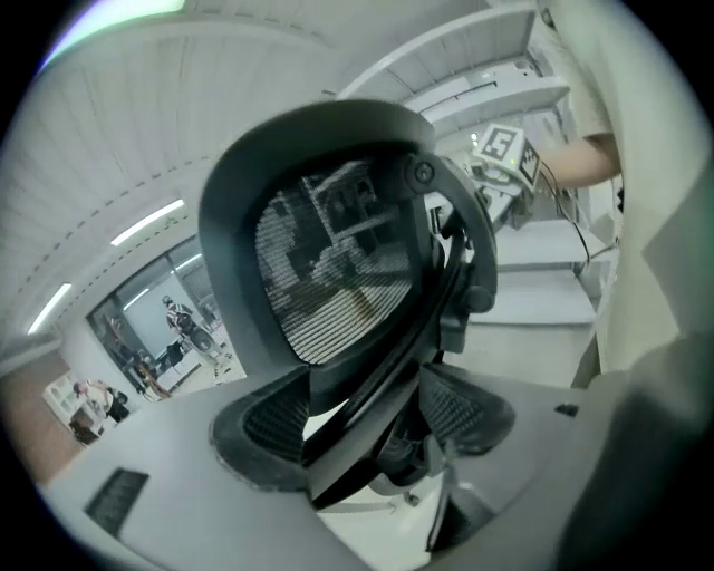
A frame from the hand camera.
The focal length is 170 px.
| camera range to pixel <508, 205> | 7.2 in |
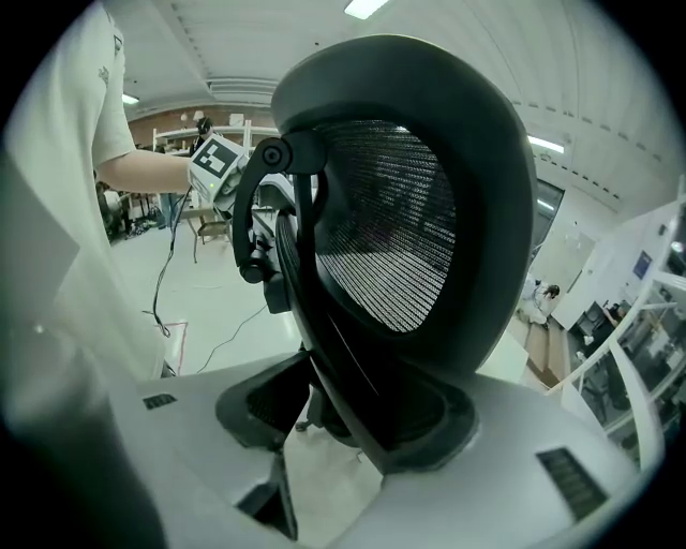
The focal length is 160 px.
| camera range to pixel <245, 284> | 60.3 in |
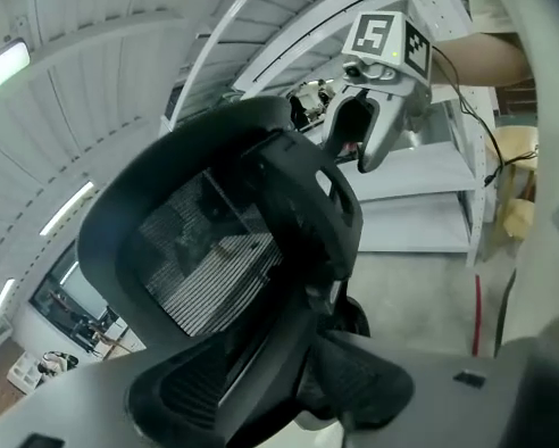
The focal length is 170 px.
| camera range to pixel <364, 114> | 8.9 in |
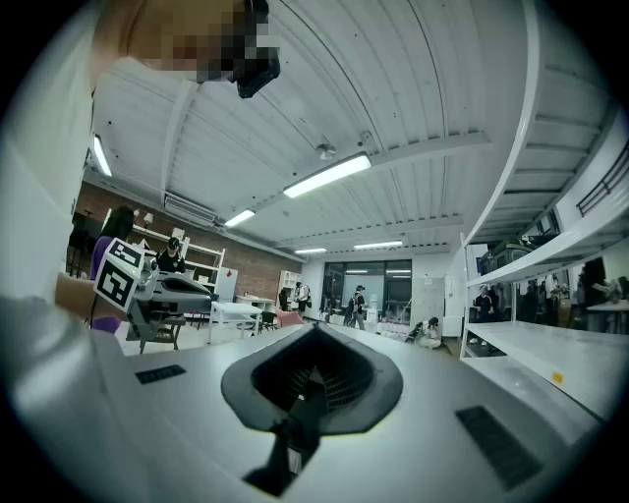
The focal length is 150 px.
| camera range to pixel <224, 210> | 134.7 in |
